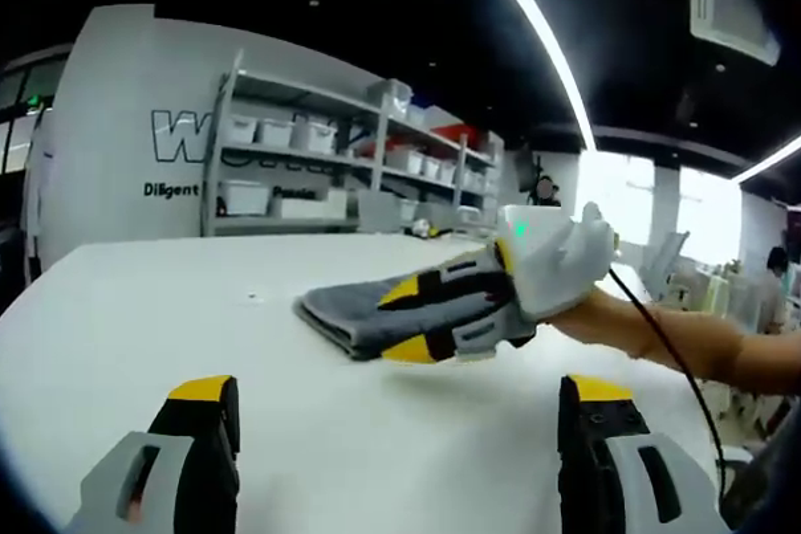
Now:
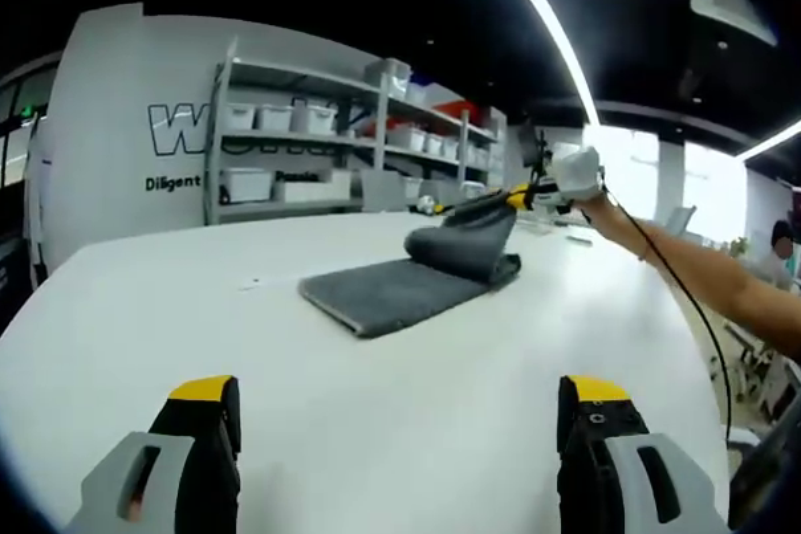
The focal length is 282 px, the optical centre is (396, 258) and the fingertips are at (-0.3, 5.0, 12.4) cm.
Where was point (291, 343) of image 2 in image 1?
[287, 357]
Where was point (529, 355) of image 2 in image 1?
[527, 373]
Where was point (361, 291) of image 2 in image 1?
[357, 309]
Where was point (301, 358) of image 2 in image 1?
[298, 372]
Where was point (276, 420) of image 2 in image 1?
[274, 431]
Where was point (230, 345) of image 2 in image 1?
[226, 355]
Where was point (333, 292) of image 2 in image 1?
[330, 309]
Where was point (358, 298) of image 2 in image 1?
[355, 316]
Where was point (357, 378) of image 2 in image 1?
[353, 394]
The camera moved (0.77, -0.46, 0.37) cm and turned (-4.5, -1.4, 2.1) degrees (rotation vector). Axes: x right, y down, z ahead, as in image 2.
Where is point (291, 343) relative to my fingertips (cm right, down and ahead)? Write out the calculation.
Match in image 1: (287, 357)
Lens distortion: small
Corrected for the turn = (287, 357) rotated by (4.5, 1.4, -2.1) degrees = (301, 336)
Parallax in x = 301 - 291 = 10 px
Pixels from centre = 301 - 396 = -95 px
Depth = (focal length · move right - pixels from centre · move ahead) / parallax = (282 · 0.77 - (-95) · 0.37) / 10 = (217.14 - (-35.15)) / 10 = 252.29 / 10 = 25.2 cm
Right of the camera ≈ -10.3 cm
Down from the camera ≈ 8.4 cm
From the fingertips = (right, down, depth) - fingertips = (-10.3, 8.4, 25.2) - (-0.3, 5.0, 12.4) = (-10.0, 3.4, 12.8) cm
Between the fingers? no
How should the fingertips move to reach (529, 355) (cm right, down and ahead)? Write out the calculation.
Match in image 1: (527, 373)
Lens distortion: too large to triangulate
Estimated depth ≈ 24.3 cm
Right of the camera ≈ 13.0 cm
Down from the camera ≈ 9.6 cm
From the fingertips = (right, down, depth) - fingertips = (13.0, 9.6, 24.3) - (-0.3, 5.0, 12.4) = (13.3, 4.6, 11.9) cm
Between the fingers? no
